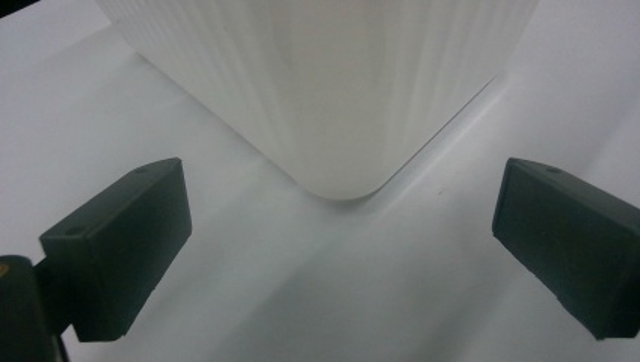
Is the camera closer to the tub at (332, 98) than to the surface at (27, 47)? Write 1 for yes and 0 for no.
1

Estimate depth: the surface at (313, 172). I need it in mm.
approx. 121 mm

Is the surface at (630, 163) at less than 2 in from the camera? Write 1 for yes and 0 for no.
0

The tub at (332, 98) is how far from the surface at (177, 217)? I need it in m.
approx. 0.053 m

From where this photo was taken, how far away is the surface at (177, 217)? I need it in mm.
approx. 90 mm

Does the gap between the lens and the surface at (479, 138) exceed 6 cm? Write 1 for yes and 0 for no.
1

